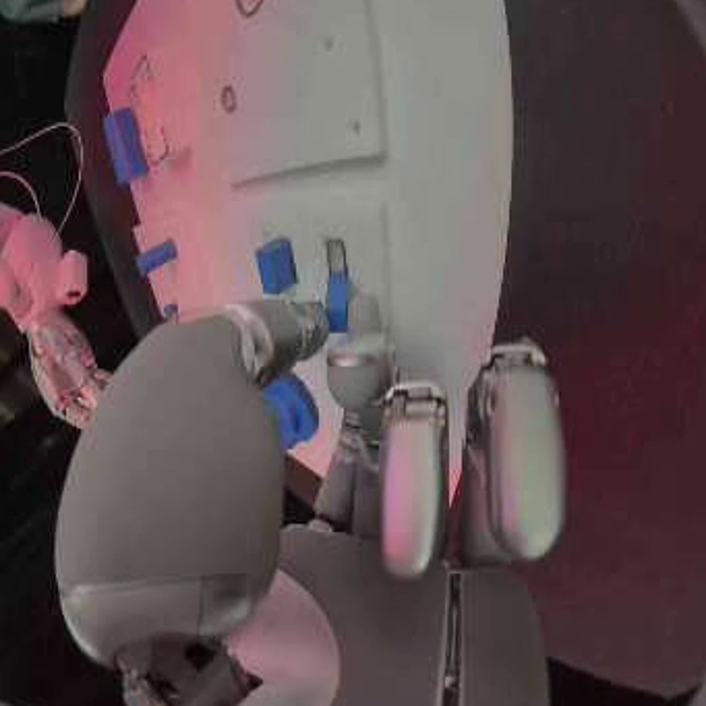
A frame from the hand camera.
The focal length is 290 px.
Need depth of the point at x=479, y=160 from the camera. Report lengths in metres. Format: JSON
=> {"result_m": 0.092}
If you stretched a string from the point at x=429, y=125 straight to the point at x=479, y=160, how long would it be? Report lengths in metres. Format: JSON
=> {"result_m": 0.022}
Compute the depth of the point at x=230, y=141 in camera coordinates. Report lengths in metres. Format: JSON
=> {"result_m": 0.137}
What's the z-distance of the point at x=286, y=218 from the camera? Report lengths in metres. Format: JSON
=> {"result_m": 0.147}
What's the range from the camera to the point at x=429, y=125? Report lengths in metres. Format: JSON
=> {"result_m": 0.095}
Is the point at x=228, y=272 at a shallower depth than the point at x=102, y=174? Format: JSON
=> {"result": true}
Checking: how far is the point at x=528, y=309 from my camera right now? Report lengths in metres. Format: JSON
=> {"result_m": 0.105}
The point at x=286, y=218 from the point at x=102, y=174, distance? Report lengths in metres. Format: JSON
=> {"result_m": 0.418}
